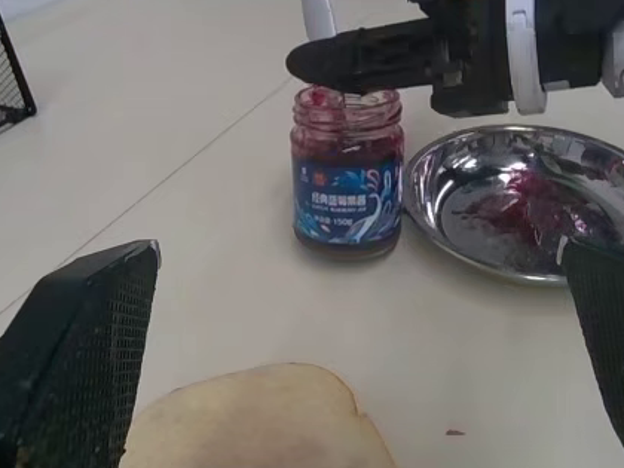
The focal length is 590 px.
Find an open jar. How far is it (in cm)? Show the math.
Position in the image: (348, 170)
Endpoints: (346, 94), (346, 257)
Size in pixels = 257 − 94 = 163 px
Real size ≈ 8.2 cm
Distance = focal length × real size / size in pixels = 590 × 8.2 / 163 = 29.7 cm
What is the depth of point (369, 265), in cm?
30.8
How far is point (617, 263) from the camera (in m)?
0.084
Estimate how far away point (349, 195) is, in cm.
28.3
